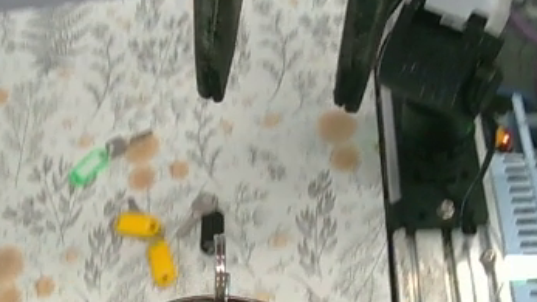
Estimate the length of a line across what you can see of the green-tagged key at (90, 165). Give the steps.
Actual span ≈ 5.1 cm
Edges: (72, 184), (106, 150)
Span in pixels = √((106 − 72)² + (184 − 150)²) = 48 px
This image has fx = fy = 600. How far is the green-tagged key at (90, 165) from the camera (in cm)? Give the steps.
Depth = focal length × actual span ÷ span in pixels = 600 × 5.1 ÷ 48 = 63.8 cm
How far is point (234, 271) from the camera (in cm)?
53.9
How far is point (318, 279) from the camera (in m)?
0.521
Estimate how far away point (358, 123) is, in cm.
59.4
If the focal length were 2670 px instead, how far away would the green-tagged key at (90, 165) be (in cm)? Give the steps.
Depth = focal length × actual span ÷ span in pixels = 2670 × 5.1 ÷ 48 = 283.7 cm
